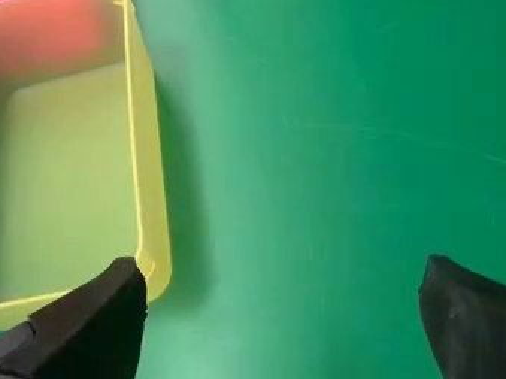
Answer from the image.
Q1. Does the end effector need a leftward or rightward shift to align with the yellow tray at [11, 149]? Tell me briefly.
A1. Left, no doubt.

Q2. what's the forward distance to the yellow tray at [11, 149] from the fingertips along the gripper's axis
Use centimeters. Tell me briefly.
A2. Approximately 23 centimetres.

